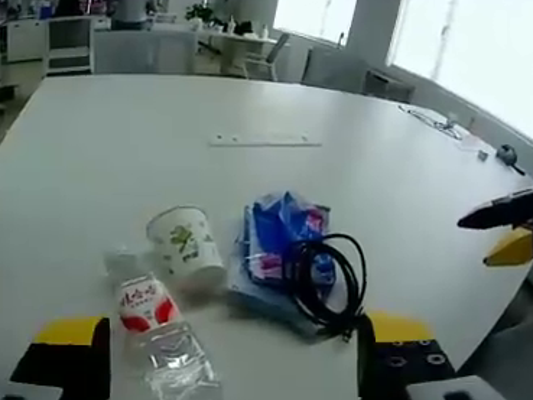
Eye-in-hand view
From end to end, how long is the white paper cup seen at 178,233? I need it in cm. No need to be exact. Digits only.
10
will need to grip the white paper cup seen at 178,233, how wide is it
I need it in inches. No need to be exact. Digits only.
2
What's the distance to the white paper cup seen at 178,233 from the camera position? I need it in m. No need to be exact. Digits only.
0.31
